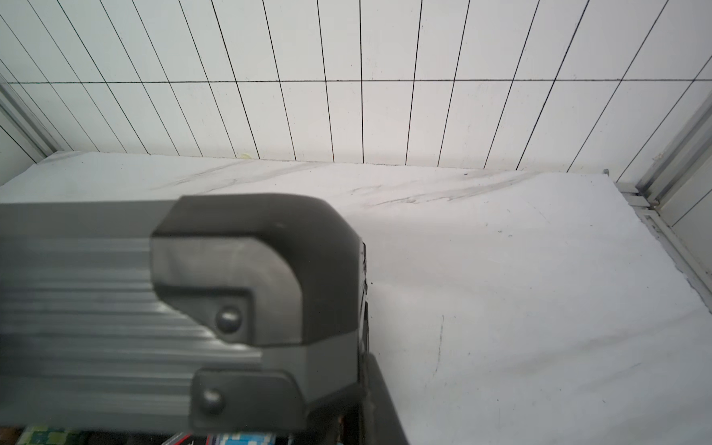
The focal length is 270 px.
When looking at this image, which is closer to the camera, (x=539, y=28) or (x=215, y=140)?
(x=539, y=28)

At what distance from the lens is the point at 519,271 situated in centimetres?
33.5

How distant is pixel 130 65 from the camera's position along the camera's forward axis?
0.448m

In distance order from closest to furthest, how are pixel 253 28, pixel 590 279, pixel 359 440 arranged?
1. pixel 359 440
2. pixel 590 279
3. pixel 253 28

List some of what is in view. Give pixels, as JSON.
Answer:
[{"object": "corner cap", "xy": [267, 269]}]

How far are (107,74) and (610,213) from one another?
84.2 centimetres

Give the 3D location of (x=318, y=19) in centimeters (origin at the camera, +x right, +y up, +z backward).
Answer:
(-5.2, 26.3, -36.8)

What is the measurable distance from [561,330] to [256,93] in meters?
0.512

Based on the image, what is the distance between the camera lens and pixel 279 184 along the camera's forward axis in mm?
498

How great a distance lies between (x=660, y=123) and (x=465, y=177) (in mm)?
253

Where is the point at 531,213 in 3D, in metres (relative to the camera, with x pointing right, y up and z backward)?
(0.259, 0.013, -0.402)

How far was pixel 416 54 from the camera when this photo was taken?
37.5cm

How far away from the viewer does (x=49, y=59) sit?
0.464 m

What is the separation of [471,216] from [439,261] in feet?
0.337

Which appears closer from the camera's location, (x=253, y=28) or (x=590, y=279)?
(x=590, y=279)

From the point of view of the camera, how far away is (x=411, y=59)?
379mm

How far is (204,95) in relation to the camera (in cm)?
46.1

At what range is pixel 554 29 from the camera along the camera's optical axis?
0.334m
